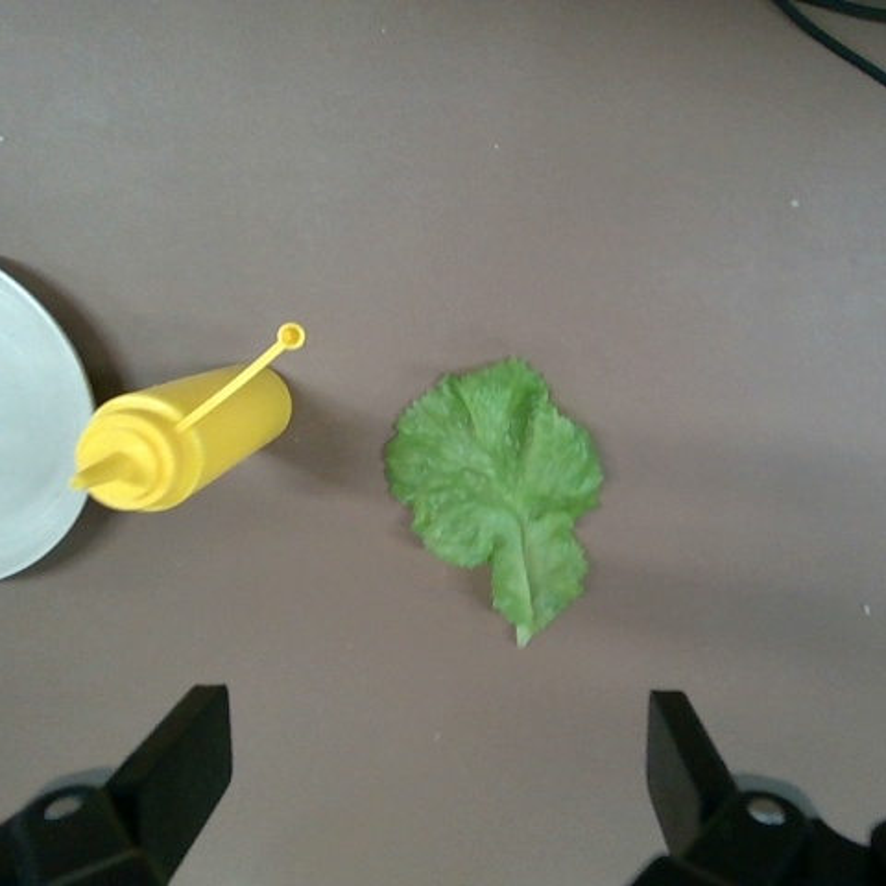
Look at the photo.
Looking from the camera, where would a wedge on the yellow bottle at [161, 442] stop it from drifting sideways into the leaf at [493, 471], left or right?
Right.
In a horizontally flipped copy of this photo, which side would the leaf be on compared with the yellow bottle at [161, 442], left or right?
Left.
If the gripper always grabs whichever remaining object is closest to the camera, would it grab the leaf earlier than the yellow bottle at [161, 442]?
No.
